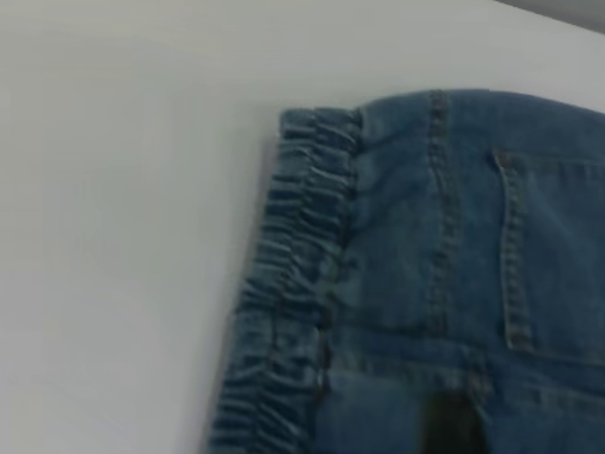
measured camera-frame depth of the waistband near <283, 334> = 372mm
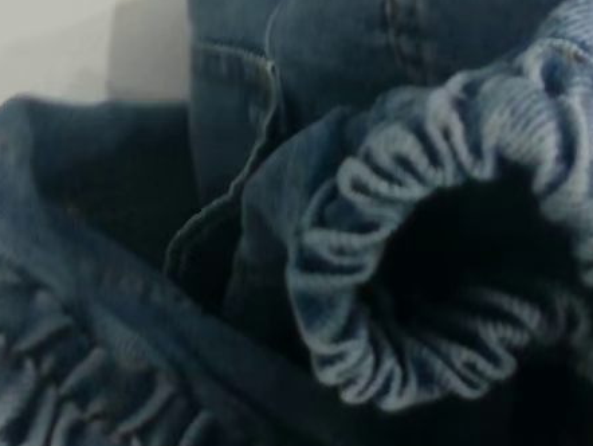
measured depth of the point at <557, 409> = 112mm
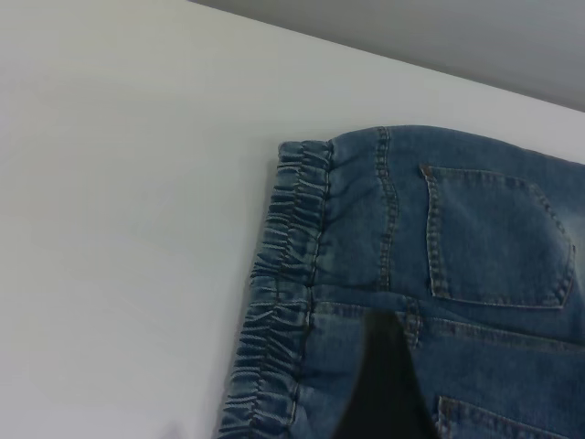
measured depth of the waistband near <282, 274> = 379mm
